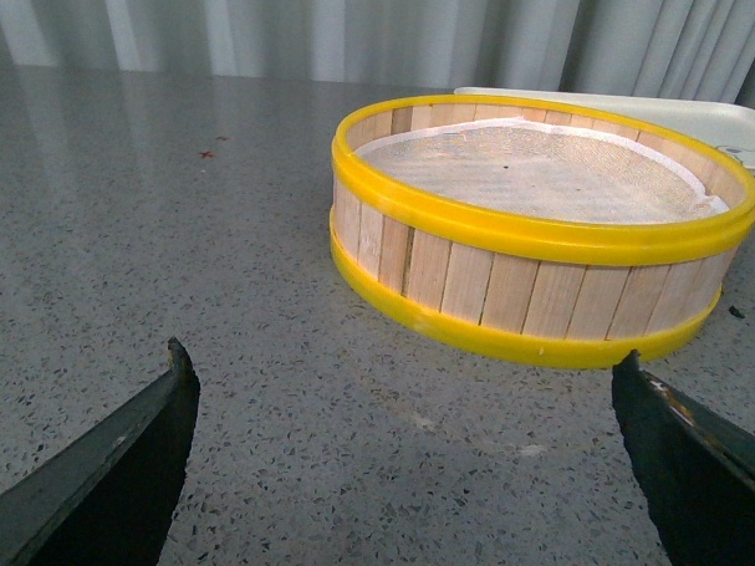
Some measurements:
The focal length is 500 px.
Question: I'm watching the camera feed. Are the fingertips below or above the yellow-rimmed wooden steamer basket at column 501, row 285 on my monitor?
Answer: The fingertips appear below the yellow-rimmed wooden steamer basket at column 501, row 285 in the frame.

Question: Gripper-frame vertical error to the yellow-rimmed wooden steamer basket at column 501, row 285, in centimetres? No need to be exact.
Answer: It's 4 cm down in the gripper's frame.

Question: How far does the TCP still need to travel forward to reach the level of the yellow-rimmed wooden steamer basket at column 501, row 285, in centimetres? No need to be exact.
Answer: The yellow-rimmed wooden steamer basket at column 501, row 285: 10 cm.

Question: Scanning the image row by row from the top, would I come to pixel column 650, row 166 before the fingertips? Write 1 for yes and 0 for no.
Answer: 1.

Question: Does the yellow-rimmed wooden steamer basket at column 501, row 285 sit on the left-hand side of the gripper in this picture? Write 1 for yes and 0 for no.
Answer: 0

